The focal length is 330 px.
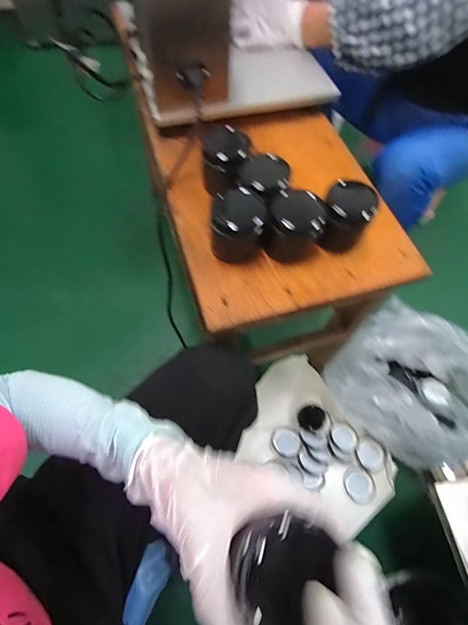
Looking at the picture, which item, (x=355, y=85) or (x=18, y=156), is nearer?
(x=355, y=85)

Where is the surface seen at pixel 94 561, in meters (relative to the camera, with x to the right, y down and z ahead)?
(-0.149, 0.264, 0.353)

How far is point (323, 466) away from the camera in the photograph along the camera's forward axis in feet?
2.34

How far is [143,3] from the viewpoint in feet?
1.46

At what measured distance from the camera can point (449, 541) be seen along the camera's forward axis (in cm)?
43.1

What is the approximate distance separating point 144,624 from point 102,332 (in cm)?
63.6

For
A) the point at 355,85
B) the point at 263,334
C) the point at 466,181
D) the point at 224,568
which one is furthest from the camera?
the point at 466,181

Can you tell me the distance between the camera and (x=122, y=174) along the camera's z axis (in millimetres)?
1190

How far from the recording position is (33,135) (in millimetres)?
1148

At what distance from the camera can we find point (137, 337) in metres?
0.94

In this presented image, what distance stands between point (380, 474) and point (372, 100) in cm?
91.1

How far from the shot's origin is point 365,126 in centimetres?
91.0

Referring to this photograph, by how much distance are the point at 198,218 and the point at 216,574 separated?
0.38 m

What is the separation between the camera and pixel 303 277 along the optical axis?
0.42 meters

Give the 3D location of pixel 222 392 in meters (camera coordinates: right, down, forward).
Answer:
(-0.018, 0.121, 0.507)

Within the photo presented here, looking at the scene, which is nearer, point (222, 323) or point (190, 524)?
point (190, 524)

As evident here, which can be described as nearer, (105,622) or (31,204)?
(105,622)

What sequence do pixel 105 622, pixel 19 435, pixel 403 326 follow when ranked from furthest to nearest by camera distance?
pixel 403 326, pixel 105 622, pixel 19 435

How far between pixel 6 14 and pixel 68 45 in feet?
4.70

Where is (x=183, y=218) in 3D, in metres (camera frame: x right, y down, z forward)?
(-0.068, -0.126, 0.445)

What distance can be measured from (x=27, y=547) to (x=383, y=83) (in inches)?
43.11

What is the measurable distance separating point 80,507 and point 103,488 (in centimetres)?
2.9

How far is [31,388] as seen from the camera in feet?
0.99
